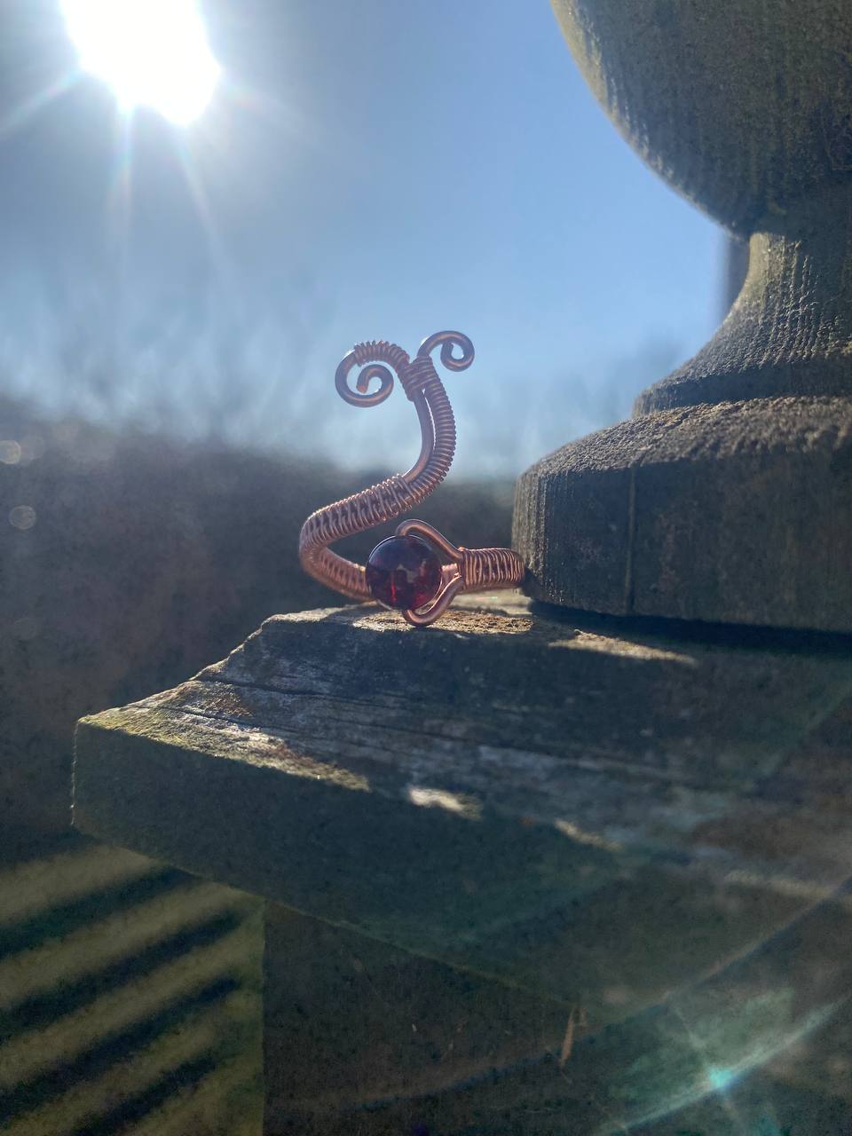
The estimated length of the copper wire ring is 3 centimeters.
